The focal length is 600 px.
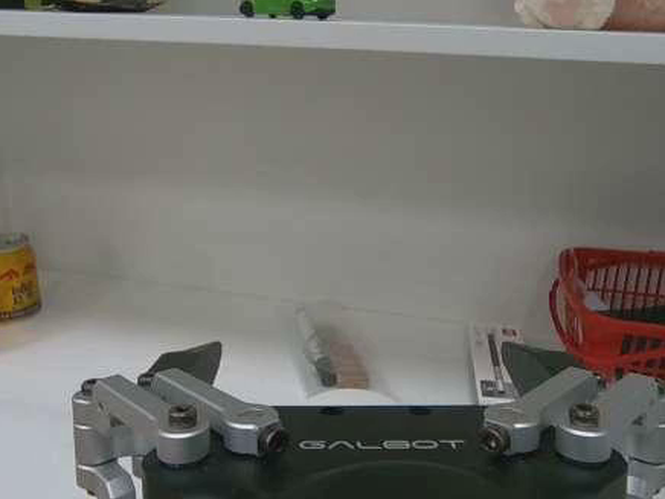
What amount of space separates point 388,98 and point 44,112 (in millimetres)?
439

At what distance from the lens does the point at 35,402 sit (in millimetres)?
566

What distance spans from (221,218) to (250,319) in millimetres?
131

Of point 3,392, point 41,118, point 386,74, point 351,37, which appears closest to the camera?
point 351,37

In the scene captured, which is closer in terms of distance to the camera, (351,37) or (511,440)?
(511,440)

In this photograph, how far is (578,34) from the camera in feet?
1.24

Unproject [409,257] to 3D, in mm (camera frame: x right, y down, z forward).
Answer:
(91, 8, 713)

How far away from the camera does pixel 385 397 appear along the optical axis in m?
0.59

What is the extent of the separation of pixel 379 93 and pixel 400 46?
0.821 feet

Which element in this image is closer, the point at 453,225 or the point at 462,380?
the point at 462,380

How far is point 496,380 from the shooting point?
58.3 centimetres

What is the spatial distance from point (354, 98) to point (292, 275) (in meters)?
0.23

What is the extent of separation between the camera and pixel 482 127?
641 mm

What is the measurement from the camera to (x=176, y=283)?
798 mm

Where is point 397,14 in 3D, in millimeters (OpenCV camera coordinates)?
(68, -248, 618)

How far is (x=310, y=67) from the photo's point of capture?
657 millimetres

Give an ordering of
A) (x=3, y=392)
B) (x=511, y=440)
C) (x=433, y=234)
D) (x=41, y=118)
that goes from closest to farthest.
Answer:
(x=511, y=440), (x=3, y=392), (x=433, y=234), (x=41, y=118)

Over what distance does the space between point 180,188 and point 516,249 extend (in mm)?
411

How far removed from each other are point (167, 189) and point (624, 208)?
1.755ft

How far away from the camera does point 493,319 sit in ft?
2.35

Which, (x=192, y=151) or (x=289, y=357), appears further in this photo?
(x=192, y=151)

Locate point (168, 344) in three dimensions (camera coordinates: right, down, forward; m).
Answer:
(-0.182, 0.104, 0.672)

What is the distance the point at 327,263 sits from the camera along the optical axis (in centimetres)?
74.0
